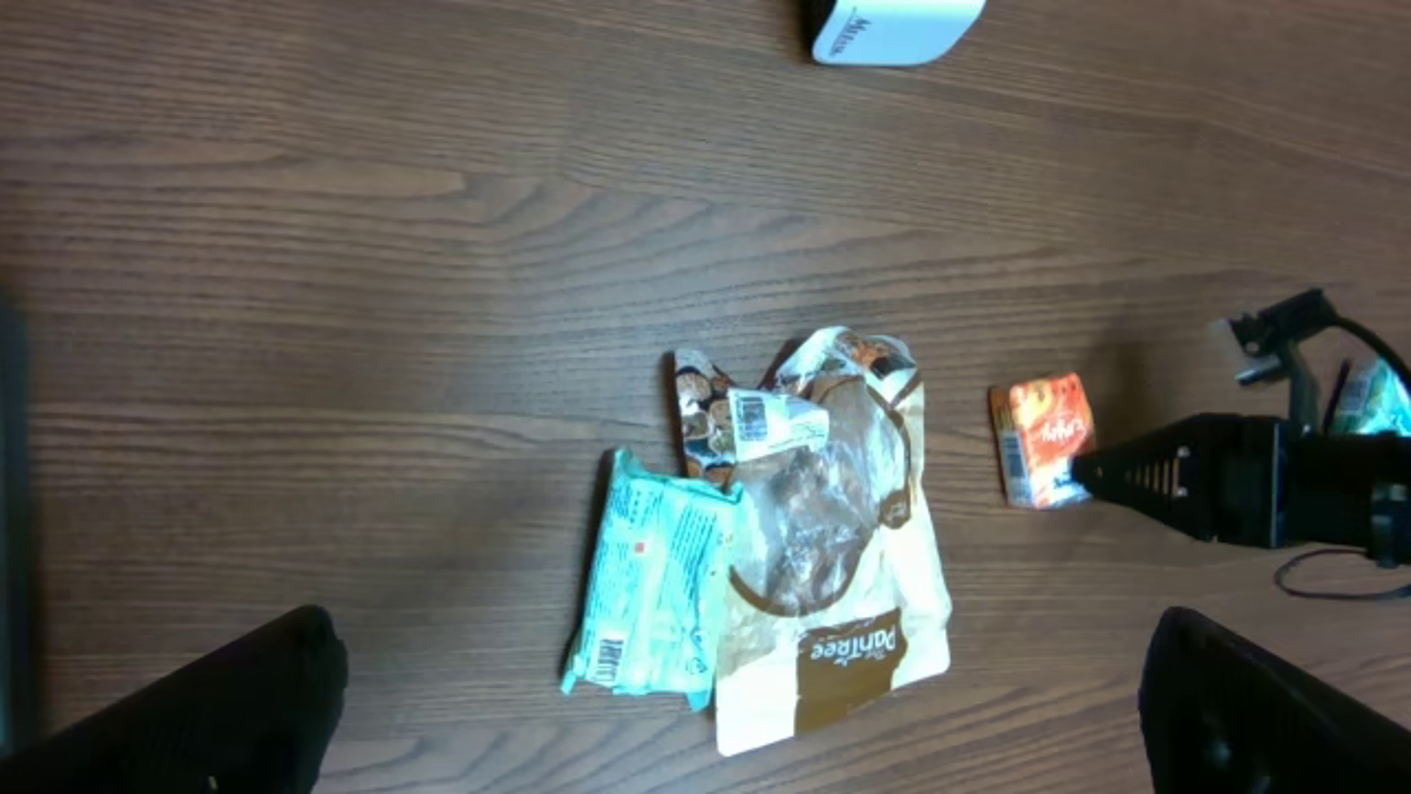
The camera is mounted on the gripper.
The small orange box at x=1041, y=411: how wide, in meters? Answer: Measured across, the small orange box at x=1041, y=411 comes to 0.058 meters.
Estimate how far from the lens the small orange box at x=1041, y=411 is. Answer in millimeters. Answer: The small orange box at x=1041, y=411 lies at roughly 429 millimeters from the camera.
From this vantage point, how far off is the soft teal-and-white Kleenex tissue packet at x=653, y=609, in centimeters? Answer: The camera sees the soft teal-and-white Kleenex tissue packet at x=653, y=609 at a depth of 36.3 centimeters.
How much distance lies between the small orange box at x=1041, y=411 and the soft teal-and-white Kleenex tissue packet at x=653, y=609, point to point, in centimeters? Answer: The distance from the small orange box at x=1041, y=411 to the soft teal-and-white Kleenex tissue packet at x=653, y=609 is 25.7 centimeters.
